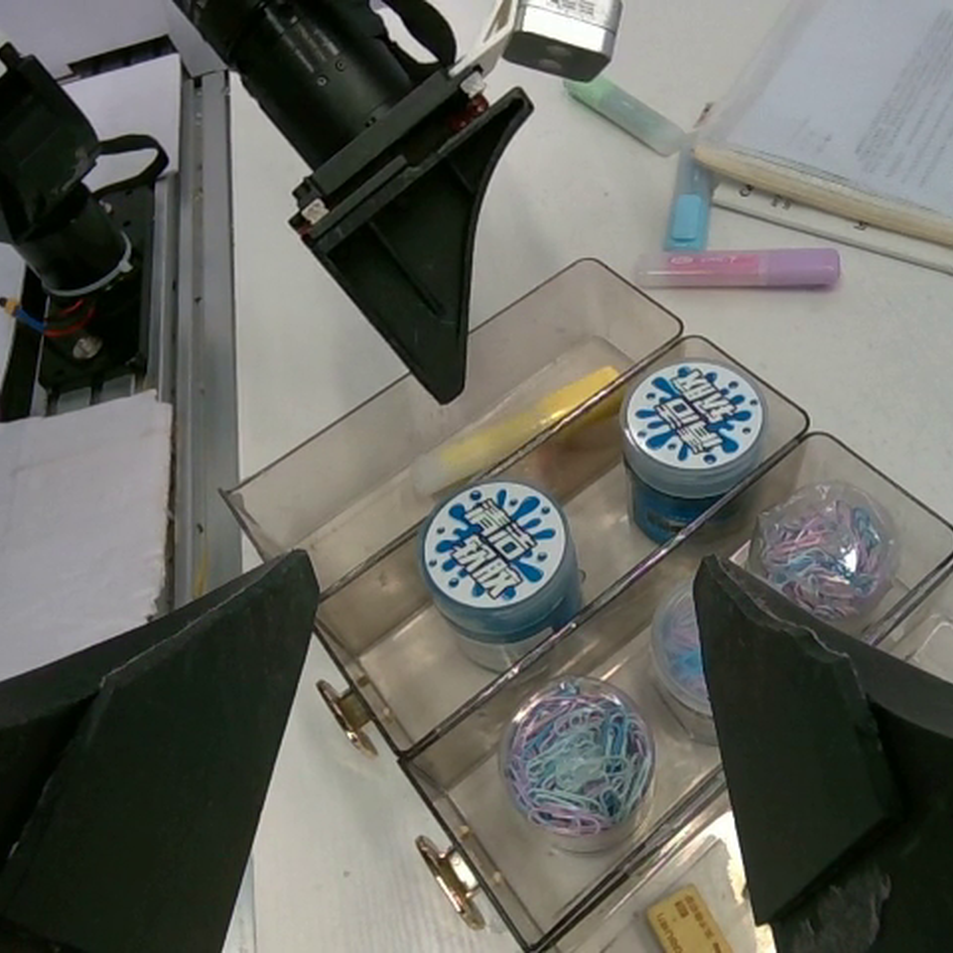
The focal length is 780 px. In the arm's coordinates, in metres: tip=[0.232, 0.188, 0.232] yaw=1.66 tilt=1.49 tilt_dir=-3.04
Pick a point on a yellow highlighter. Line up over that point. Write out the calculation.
Yellow highlighter: pixel (453, 461)
Going straight down, the gripper lands at: (567, 784)
Error right in the image ≈ -0.063 m
Error up in the image ≈ 0.180 m
Image right, in the arm's axes = (cos(yaw), sin(yaw)) = (cos(1.66), sin(1.66)) = (-0.089, 0.996)
Image up, in the arm's axes = (-sin(yaw), cos(yaw)) = (-0.996, -0.089)
Move = error right × image right + error up × image up = -0.063 × (-0.089, 0.996) + 0.180 × (-0.996, -0.089) = (-0.174, -0.079) m
Goal = tip + move = (0.232, 0.188) + (-0.174, -0.079) = (0.058, 0.109) m
Distance to move = √((-0.174)² + (-0.079)²) = 0.191 m
Already lined up (within 0.02 m)? 0.191 ≥ 0.02, so no
